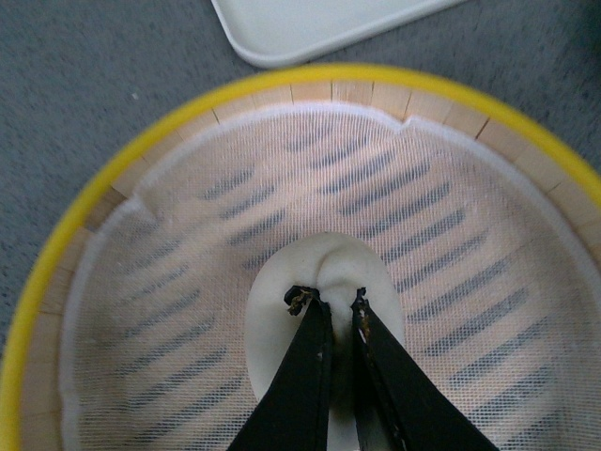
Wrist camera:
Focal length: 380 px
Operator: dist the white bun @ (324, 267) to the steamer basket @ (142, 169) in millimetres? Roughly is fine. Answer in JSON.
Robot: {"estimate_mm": 102}
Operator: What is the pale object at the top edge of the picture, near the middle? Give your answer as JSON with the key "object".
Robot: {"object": "part of a white tray or plate with a rounded corner"}
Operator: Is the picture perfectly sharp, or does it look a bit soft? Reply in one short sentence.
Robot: The picture looks a bit soft and blurry.
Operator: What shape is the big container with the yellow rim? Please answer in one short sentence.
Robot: It is round.
